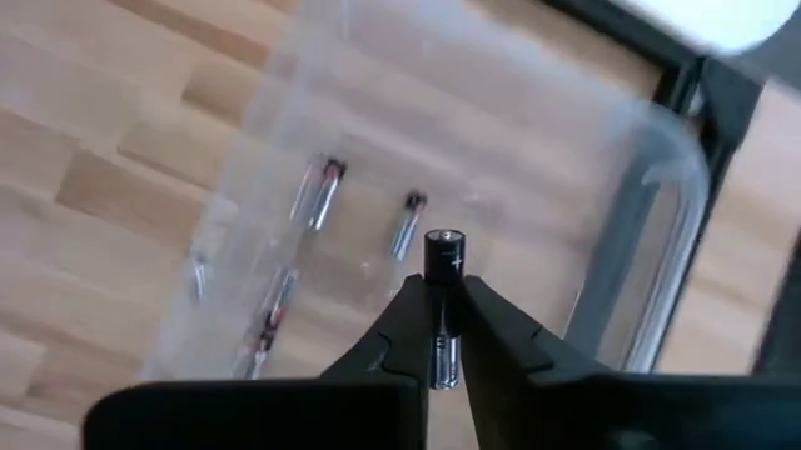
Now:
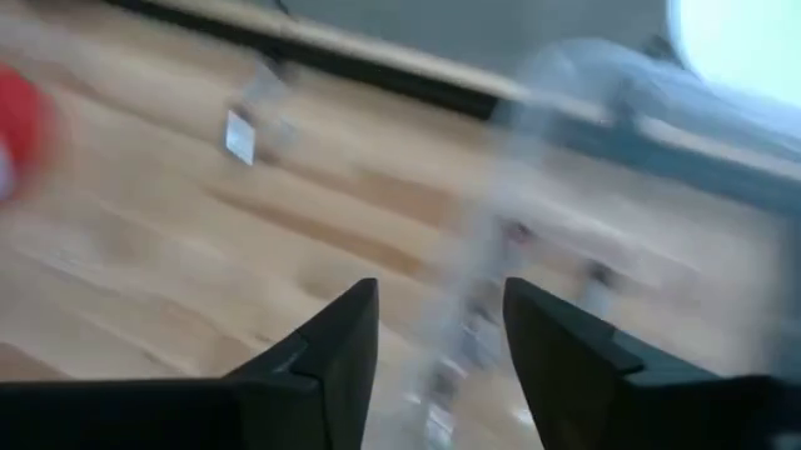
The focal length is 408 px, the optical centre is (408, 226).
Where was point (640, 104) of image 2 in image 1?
out of view
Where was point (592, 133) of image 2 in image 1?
out of view
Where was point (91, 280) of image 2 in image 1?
out of view
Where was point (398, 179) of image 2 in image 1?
out of view
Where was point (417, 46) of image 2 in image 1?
out of view
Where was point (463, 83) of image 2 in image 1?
out of view
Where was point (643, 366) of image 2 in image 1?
on the gripper
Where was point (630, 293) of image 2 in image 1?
[532, 127]
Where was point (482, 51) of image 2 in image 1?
out of view
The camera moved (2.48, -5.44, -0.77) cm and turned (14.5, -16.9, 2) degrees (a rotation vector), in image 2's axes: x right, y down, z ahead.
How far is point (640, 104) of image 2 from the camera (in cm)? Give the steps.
Match in image 1: out of view, so can't triangulate
Depth ≈ 31.5 cm
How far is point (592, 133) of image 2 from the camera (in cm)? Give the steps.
Match in image 1: out of view, so can't triangulate
Depth ≈ 31.5 cm
